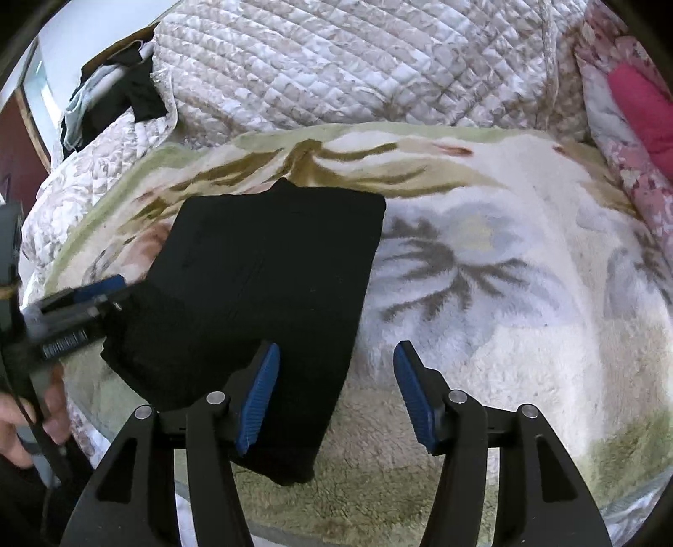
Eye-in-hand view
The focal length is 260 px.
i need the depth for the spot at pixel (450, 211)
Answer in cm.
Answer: Roughly 19.4 cm.
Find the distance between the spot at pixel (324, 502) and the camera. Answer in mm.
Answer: It's 90 mm away.
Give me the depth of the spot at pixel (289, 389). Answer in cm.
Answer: Roughly 11.9 cm.
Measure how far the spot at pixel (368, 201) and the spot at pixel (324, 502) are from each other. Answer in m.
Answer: I get 0.203 m.
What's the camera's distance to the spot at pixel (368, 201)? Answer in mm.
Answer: Roughly 197 mm.
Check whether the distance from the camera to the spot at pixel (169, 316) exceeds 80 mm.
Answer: Yes.
